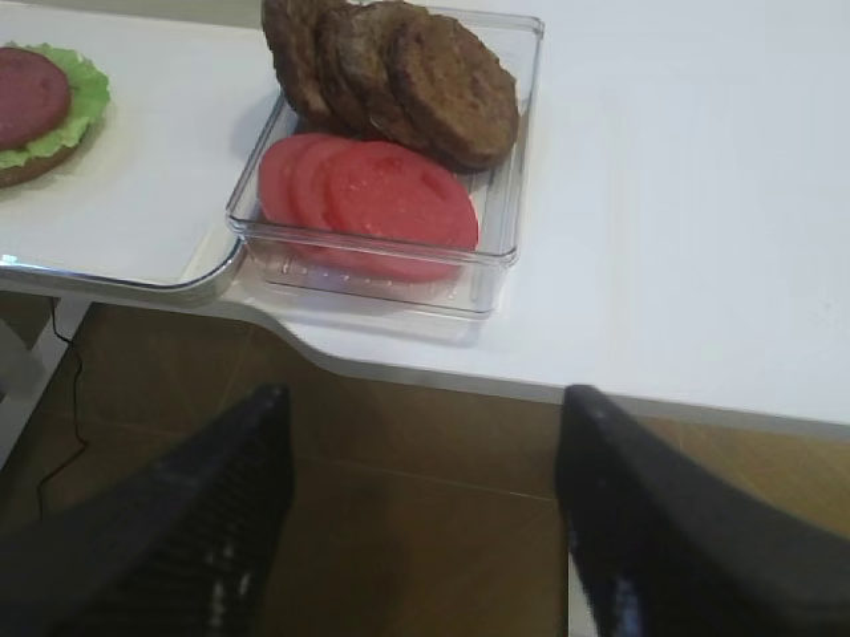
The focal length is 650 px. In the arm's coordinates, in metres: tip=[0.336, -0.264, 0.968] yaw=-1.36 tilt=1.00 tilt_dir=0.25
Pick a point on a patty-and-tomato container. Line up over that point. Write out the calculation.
Patty-and-tomato container: at (282, 248)
Spot straight below the gripper: (451, 598)
Offset right in the picture: about -0.074 m
Offset up in the picture: about 0.145 m
Picture right, in the arm's axes = (cos(yaw), sin(yaw)) = (cos(-1.36), sin(-1.36)) = (0.209, -0.978)
Picture up, in the arm's axes = (-sin(yaw), cos(yaw)) = (0.978, 0.209)
Move = offset right * picture right + offset up * picture up = -0.074 * (0.209, -0.978) + 0.145 * (0.978, 0.209) = (0.126, 0.103) m
Goal = tip + move = (0.336, -0.264) + (0.126, 0.103) = (0.462, -0.161) m
Length of the move = sqrt(0.126^2 + 0.103^2) = 0.163 m
Lined up already (within 0.02 m)? 0.163 >= 0.02, so no
